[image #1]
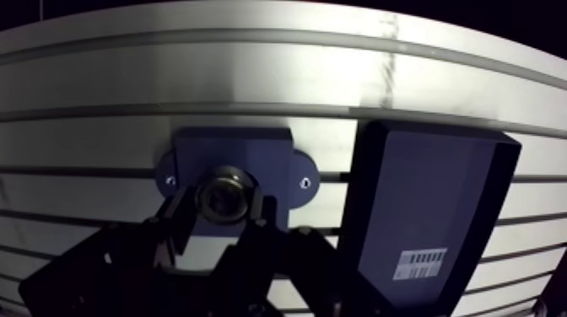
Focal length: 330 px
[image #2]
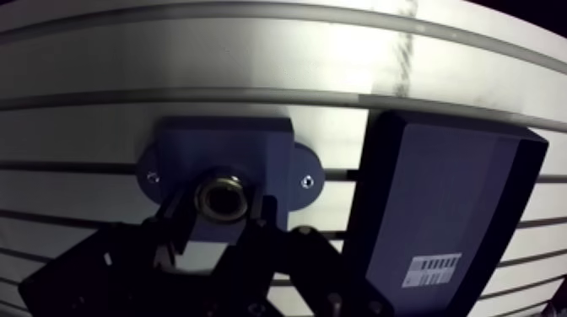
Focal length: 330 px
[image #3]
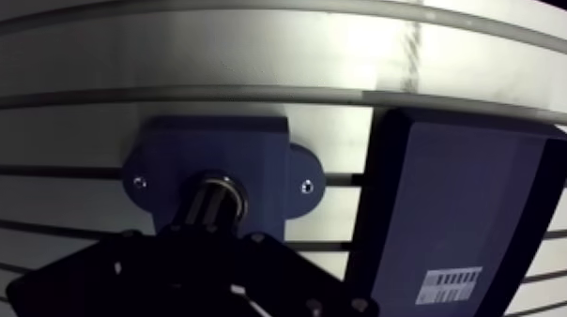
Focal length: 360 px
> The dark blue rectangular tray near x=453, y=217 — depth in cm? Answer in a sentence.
The depth is 21.7 cm.
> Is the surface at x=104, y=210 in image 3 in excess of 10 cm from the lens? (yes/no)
Yes.
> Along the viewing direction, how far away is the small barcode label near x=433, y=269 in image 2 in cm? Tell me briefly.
Estimated at 24.5 cm.
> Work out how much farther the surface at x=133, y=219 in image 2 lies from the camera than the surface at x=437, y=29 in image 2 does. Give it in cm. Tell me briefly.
Something like 4.6 cm.
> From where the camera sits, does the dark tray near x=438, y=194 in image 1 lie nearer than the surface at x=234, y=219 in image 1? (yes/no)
No.
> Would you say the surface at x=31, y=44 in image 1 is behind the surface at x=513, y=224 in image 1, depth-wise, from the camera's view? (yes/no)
No.
